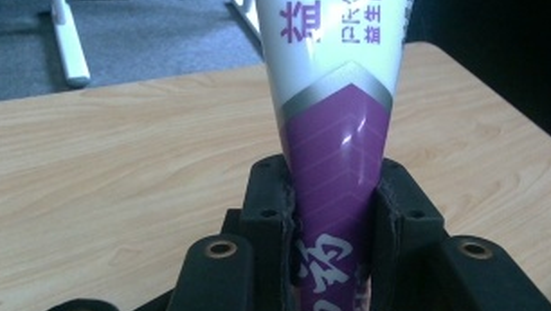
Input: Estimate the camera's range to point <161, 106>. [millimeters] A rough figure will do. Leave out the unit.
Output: 387
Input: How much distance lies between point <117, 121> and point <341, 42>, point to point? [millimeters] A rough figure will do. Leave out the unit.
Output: 330
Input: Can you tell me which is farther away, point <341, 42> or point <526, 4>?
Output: point <526, 4>
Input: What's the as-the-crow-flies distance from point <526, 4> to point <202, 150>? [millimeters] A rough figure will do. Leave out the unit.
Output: 1306
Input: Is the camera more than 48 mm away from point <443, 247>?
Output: Yes
